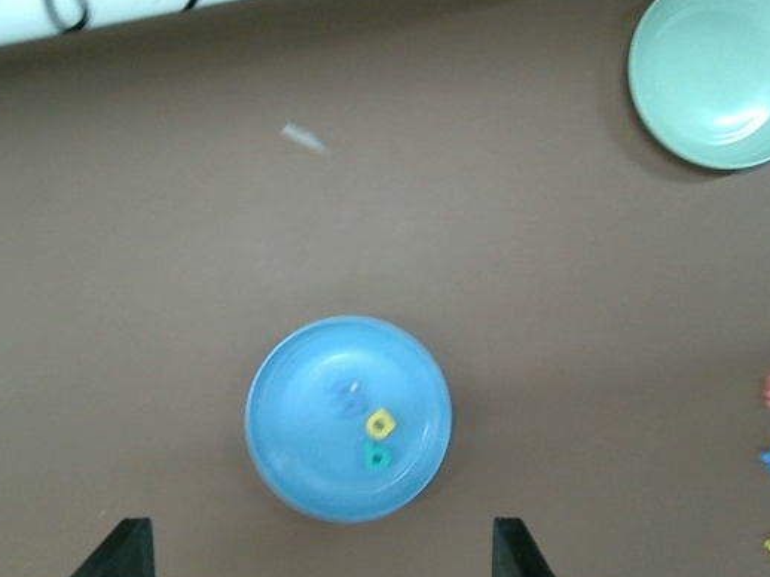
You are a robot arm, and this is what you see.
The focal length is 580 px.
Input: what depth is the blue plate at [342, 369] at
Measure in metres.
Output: 0.575 m.
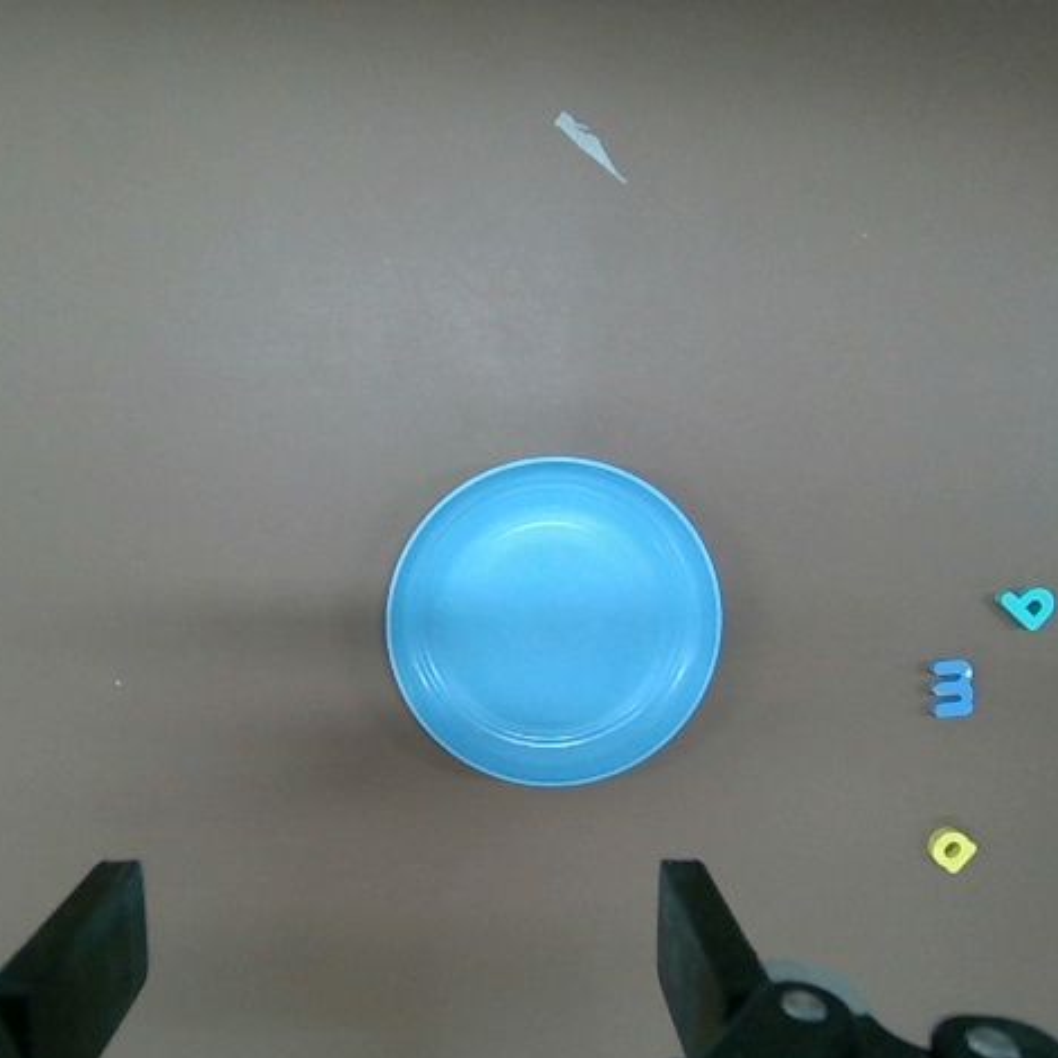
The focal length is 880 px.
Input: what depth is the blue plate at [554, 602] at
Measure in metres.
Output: 0.532 m.
